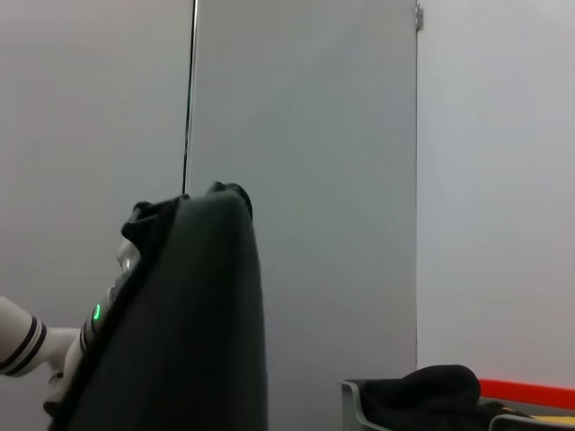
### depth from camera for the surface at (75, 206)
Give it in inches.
Around 27.3in

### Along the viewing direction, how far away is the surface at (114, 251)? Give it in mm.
Around 703mm

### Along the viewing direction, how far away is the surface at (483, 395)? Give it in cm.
Around 69.6cm

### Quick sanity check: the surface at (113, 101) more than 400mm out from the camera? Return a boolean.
True

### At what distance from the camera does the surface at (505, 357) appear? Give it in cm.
Around 70.4cm

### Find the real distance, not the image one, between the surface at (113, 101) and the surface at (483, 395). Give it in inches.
Around 24.0in

